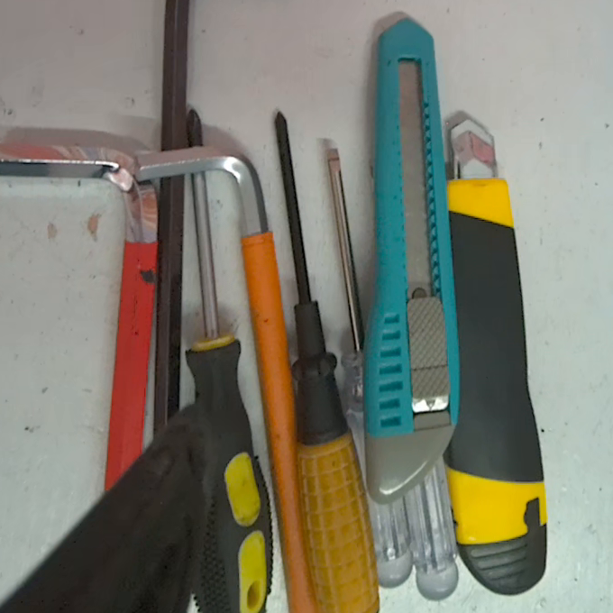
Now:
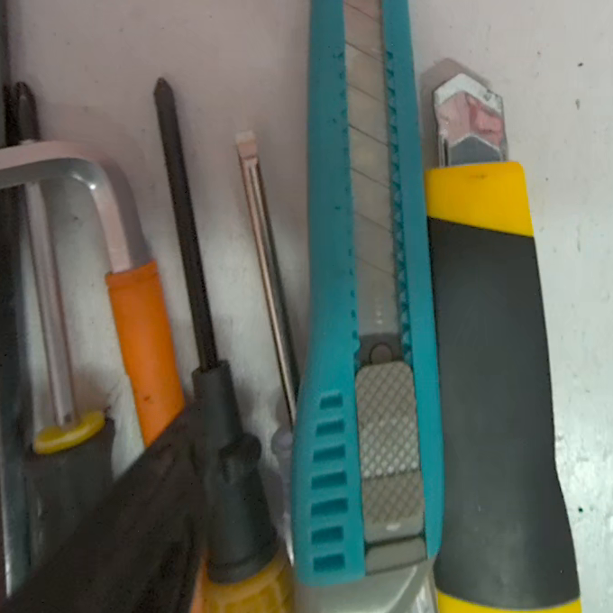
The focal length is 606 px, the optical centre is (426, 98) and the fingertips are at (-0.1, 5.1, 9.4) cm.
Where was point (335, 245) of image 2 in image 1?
[393, 222]
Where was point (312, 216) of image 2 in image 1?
[376, 205]
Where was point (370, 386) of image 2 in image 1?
[415, 310]
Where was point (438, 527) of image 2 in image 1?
[457, 407]
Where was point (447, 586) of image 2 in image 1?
[455, 464]
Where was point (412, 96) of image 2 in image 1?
[439, 132]
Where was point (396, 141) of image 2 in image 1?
[430, 160]
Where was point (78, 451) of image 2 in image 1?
[224, 350]
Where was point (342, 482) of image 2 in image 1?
[398, 371]
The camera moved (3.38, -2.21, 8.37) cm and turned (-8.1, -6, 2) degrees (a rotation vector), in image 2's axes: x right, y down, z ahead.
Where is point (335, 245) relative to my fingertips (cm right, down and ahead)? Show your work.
Match in image 1: (393, 222)
Lens distortion: small
Corrected for the turn = (393, 222) rotated by (8.1, 6, -2) degrees = (459, 135)
Parallax in x = 459 − 335 = 124 px
Pixels from centre = 459 − 426 = 33 px
Depth = (focal length × move right − pixels from centre × move ahead) / parallax = (606 × 3.38 − 33 × 8.37) / 124 = (2048.28 − 276.21) / 124 = 1772.07 / 124 = 14.3 cm
Right of the camera ≈ -2.1 cm
Down from the camera ≈ 3.2 cm
Offset = (right, down, depth) − fingertips = (-2.1, 3.2, 14.3) − (-0.1, 5.1, 9.4) = (-2.0, -1.9, 4.9) cm
Would the fingertips close on that exact spot? no
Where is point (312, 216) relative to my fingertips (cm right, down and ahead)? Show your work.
Match in image 1: (376, 205)
Lens distortion: small
Corrected for the turn = (376, 205) rotated by (8.1, 6, -2) degrees = (442, 119)
Parallax in x = 442 − 312 = 130 px
Pixels from centre = 442 − 426 = 16 px
Depth = (focal length × move right − pixels from centre × move ahead) / parallax = (606 × 3.38 − 16 × 8.37) / 130 = (2048.28 − 133.92) / 130 = 1914.36 / 130 = 14.7 cm
Right of the camera ≈ -2.8 cm
Down from the camera ≈ 2.7 cm
Offset = (right, down, depth) − fingertips = (-2.8, 2.7, 14.7) − (-0.1, 5.1, 9.4) = (-2.7, -2.4, 5.3) cm
Would the fingertips close on that exact spot? no
